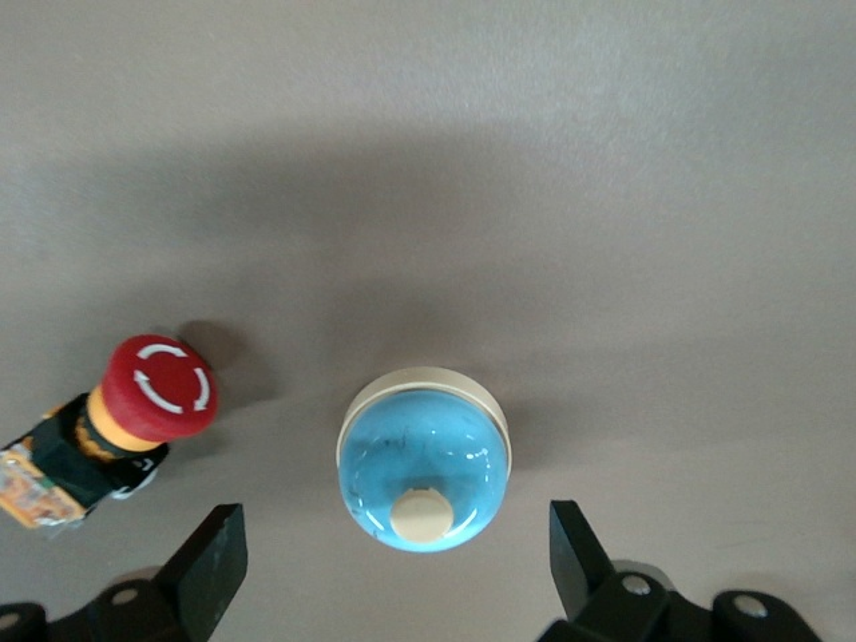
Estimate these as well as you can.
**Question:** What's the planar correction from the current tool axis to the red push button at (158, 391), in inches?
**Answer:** left 3.0, then up 1.5

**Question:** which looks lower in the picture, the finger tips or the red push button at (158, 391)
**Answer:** The finger tips

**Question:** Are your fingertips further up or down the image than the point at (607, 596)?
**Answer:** Up

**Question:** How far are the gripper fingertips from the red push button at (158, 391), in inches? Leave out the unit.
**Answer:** 3.4

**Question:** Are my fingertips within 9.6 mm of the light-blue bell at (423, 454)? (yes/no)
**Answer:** No

